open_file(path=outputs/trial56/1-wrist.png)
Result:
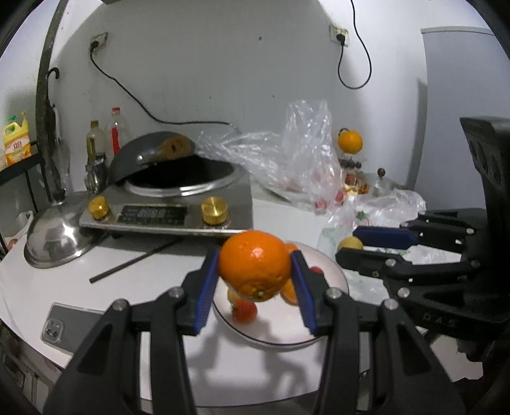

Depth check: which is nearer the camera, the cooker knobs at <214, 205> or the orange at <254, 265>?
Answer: The orange is closer.
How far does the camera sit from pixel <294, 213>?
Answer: Somewhere near 18.3 inches.
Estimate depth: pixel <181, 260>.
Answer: The camera is 11.8 inches from pixel <181, 260>.
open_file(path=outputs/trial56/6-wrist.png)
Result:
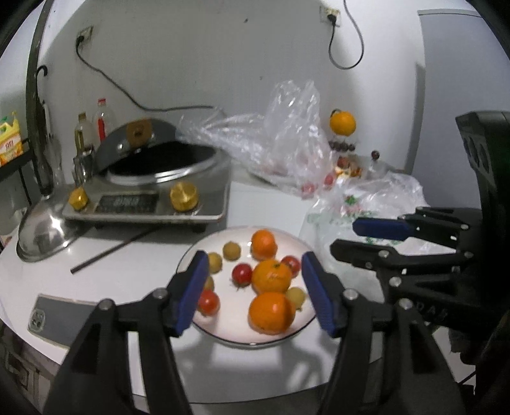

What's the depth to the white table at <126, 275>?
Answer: Depth: 9.0 inches.
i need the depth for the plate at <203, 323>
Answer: Maybe 6.5 inches.
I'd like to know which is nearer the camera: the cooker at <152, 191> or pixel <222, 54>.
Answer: It looks like the cooker at <152, 191> is nearer.
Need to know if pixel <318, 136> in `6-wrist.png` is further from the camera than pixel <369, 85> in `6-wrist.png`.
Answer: No.
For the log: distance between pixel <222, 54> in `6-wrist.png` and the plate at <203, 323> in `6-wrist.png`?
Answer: It's about 28.6 inches.
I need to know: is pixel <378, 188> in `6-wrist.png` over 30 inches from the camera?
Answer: No.
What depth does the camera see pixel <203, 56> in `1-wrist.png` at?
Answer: It's about 20.8 inches away.
